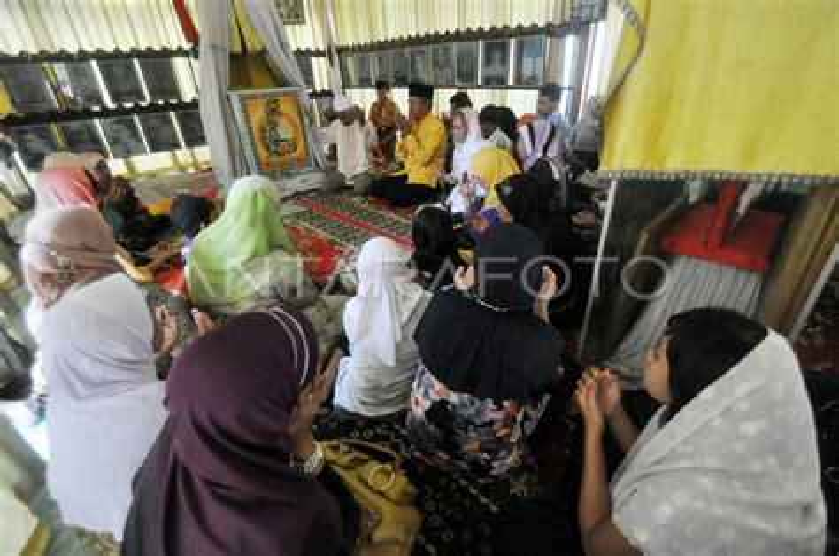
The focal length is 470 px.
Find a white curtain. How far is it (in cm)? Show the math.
Location: (680, 300)
Opposite edges: (604, 365), (740, 270)
Size in pixels = √((740 − 604)² + (365 − 270)²) = 166 px
Physical size ≈ 58.3 cm
Distance from the camera = focal length × physical size / size in pixels = 470 × 58.3 / 166 = 165.1 cm
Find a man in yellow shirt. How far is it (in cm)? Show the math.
Location: (416, 153)
Opposite edges: (404, 206), (431, 85)
Size in pixels = √((431 − 404)² + (206 − 85)²) = 124 px
Physical size ≈ 94.4 cm
Distance from the camera = focal length × physical size / size in pixels = 470 × 94.4 / 124 = 357.8 cm
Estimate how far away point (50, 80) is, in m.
4.365
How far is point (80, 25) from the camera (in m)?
4.465
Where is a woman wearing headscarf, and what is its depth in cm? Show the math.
Location: (92, 367)
Opposite edges: (75, 208), (117, 540)
Size in pixels = √((117 − 75)² + (540 − 208)²) = 335 px
Physical size ≈ 81.7 cm
Distance from the camera = focal length × physical size / size in pixels = 470 × 81.7 / 335 = 114.6 cm
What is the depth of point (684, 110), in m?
1.198
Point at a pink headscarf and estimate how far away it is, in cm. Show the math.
Location: (66, 252)
Opposite edges: (27, 284), (103, 220)
Size in pixels = √((103 − 27)² + (284 − 220)²) = 99 px
Physical size ≈ 31.9 cm
Distance from the camera = focal length × physical size / size in pixels = 470 × 31.9 / 99 = 151.4 cm
